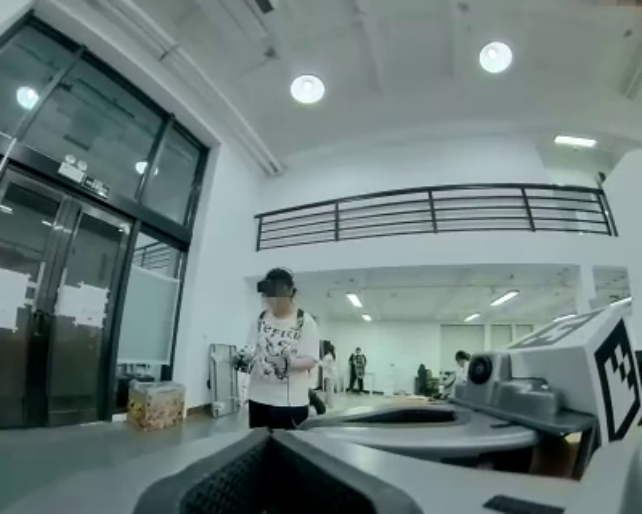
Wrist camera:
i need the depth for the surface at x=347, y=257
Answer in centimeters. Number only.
379
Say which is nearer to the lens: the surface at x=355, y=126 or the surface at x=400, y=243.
surface at x=400, y=243
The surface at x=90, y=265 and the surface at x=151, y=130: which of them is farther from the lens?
surface at x=151, y=130
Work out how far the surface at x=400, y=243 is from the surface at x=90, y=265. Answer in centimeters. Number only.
402
